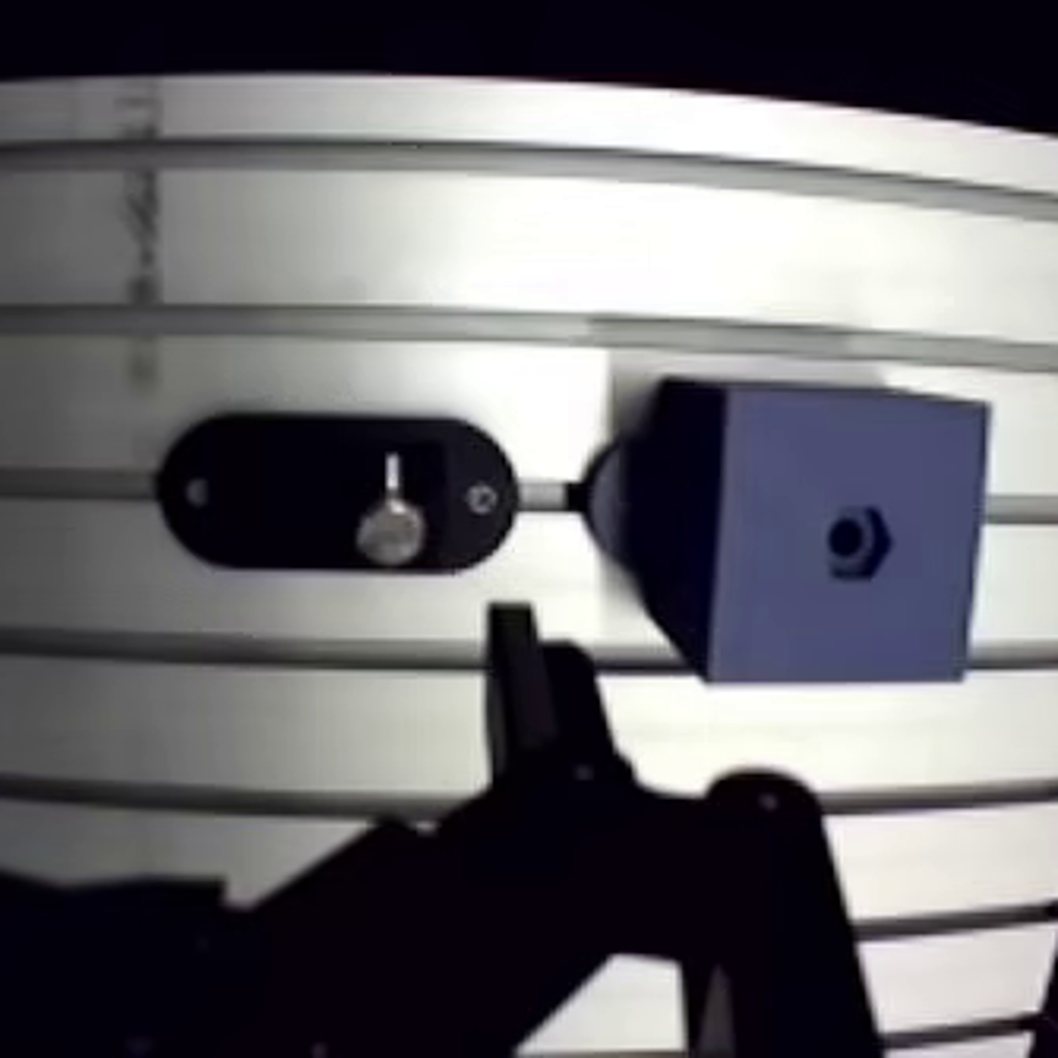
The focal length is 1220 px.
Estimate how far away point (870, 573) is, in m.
0.293
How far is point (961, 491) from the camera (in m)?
0.288
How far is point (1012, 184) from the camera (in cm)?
34.7
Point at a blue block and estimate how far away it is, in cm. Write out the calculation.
Location: (803, 487)
Edge pixels: (788, 681), (804, 391)
Size in pixels = √((804 - 788)² + (681 - 391)²) = 290 px
True size ≈ 7.3 cm
Distance = focal length × true size / size in pixels = 1220 × 7.3 / 290 = 30.7 cm
